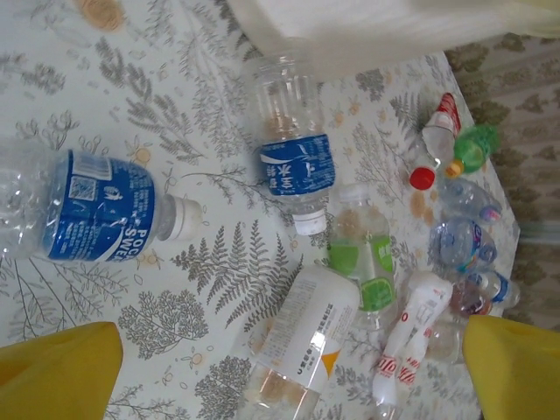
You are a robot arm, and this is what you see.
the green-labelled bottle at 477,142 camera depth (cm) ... 56.0
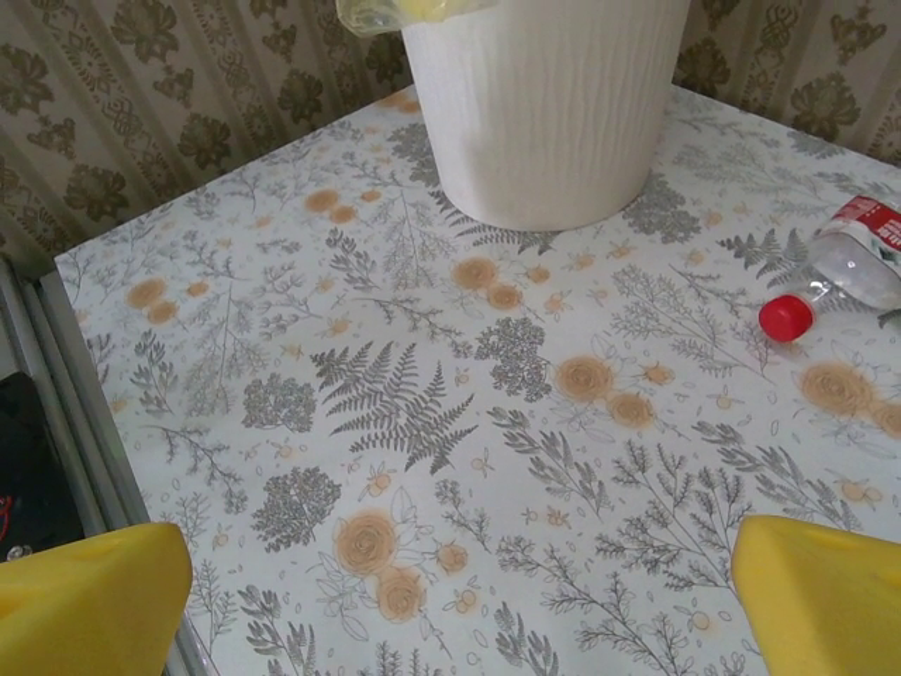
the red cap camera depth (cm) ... 38.1
